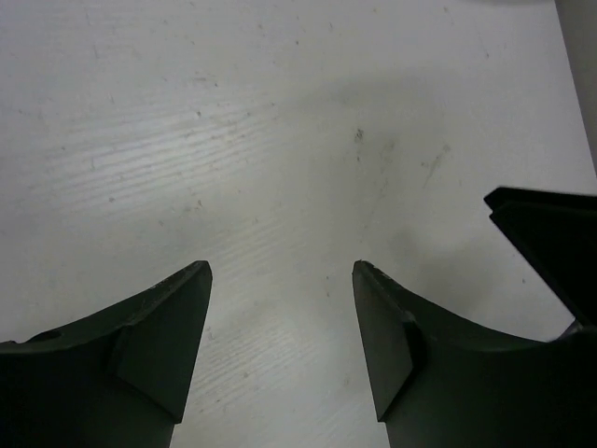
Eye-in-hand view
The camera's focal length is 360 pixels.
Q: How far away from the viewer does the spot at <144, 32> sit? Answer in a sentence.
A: From where the picture was taken, the spot at <144, 32> is about 0.192 m away.
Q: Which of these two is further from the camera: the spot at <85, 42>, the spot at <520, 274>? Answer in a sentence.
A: Depth comparison of the spot at <85, 42> and the spot at <520, 274>: the farther is the spot at <520, 274>.
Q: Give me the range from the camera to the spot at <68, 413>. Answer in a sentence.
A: Seen from the camera, the spot at <68, 413> lies at a depth of 0.060 m.
